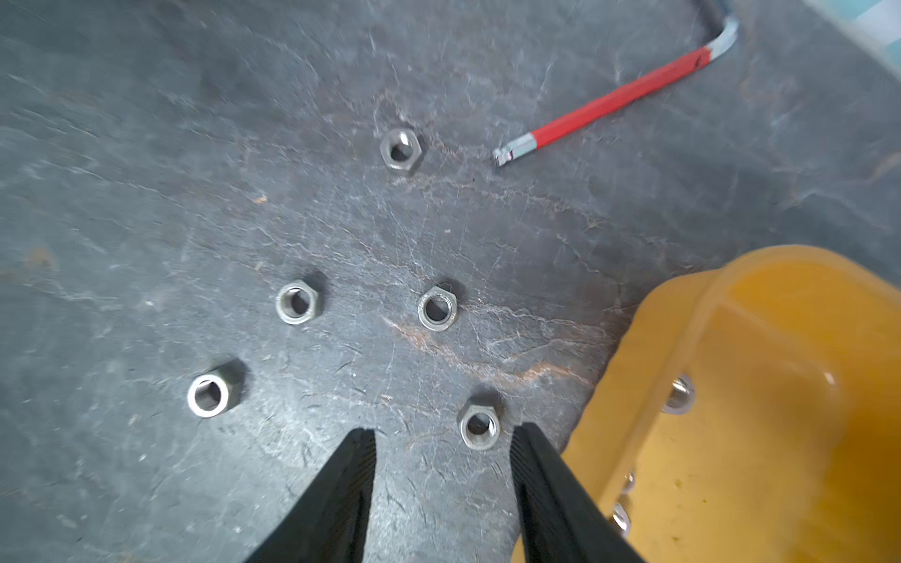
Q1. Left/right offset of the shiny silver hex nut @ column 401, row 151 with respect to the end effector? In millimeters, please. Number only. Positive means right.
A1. -29

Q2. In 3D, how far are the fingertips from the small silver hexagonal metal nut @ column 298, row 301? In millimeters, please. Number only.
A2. 143

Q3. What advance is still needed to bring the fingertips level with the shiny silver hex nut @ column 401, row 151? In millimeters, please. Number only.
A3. 151

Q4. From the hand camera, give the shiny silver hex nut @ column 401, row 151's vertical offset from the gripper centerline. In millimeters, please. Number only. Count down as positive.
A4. -64

